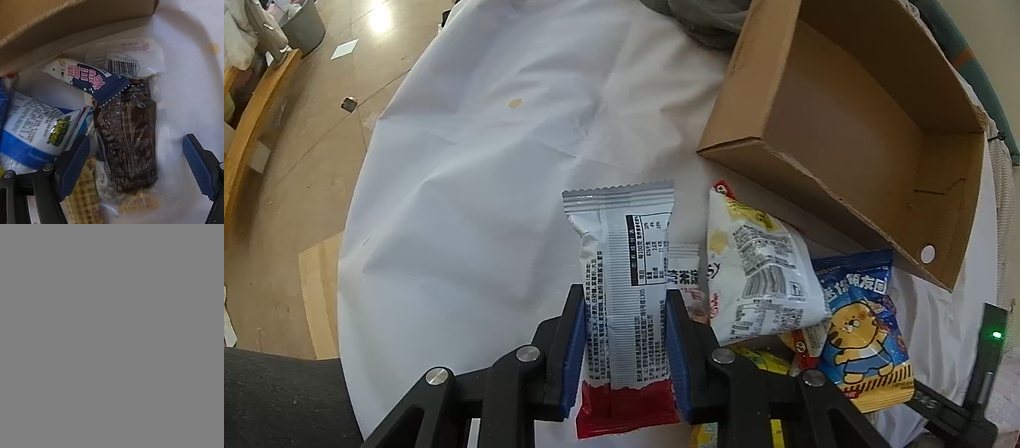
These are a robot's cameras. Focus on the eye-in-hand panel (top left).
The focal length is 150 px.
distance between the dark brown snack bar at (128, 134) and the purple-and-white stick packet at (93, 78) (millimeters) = 52
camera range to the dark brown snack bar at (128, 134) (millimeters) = 114
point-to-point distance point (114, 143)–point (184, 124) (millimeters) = 61
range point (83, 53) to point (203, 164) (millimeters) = 141
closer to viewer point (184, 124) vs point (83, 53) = point (184, 124)
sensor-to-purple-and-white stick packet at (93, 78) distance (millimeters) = 117
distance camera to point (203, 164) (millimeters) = 70
